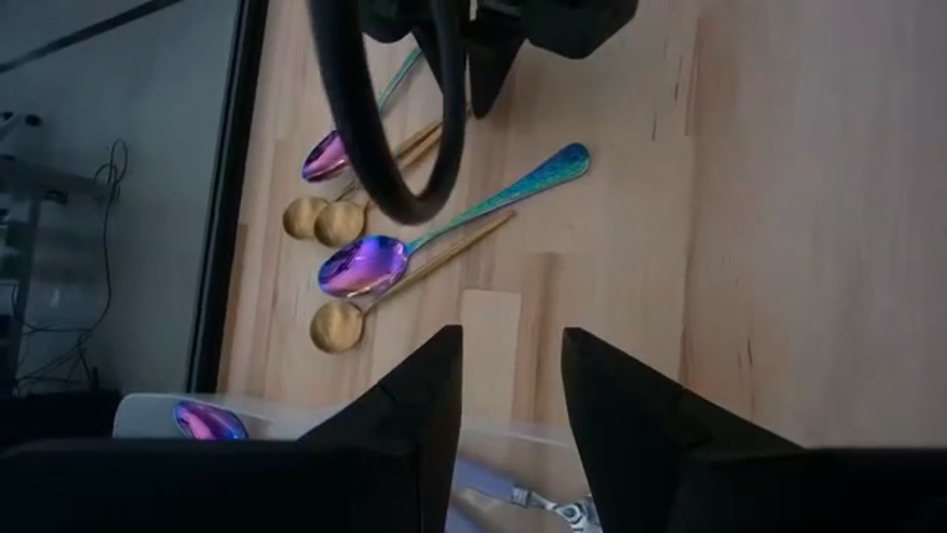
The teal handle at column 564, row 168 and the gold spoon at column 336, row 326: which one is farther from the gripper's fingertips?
gold spoon
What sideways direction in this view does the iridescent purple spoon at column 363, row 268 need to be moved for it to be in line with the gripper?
right
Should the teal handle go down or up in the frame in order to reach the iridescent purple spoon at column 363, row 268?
down
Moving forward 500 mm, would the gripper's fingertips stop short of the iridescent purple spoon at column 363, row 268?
no
